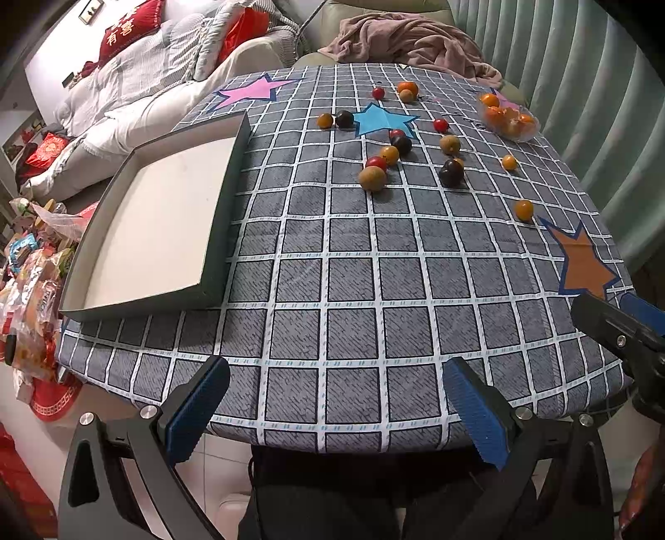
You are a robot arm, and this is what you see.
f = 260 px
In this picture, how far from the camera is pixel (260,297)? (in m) 0.189 meters
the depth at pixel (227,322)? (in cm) 17.9 centimeters
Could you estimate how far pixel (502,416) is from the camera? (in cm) 6.1 centimeters
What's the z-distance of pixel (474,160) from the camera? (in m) 0.270 meters
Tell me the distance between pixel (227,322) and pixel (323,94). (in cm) 43.1 centimeters
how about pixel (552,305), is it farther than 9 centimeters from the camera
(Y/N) Y
